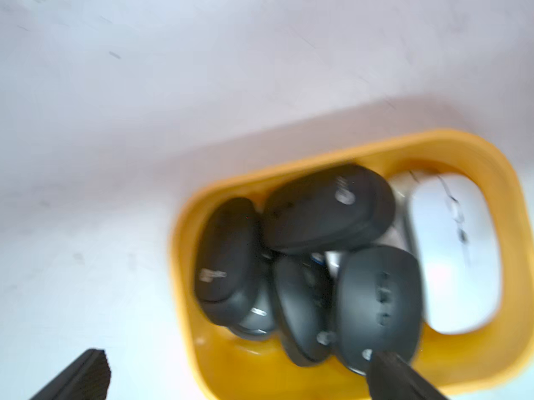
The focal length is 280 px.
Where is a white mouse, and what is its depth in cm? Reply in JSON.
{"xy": [455, 244], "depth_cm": 20.0}
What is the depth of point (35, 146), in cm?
29.4
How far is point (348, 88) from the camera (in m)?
0.261
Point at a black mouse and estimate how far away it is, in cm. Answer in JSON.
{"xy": [379, 286], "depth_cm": 19.7}
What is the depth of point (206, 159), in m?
0.274
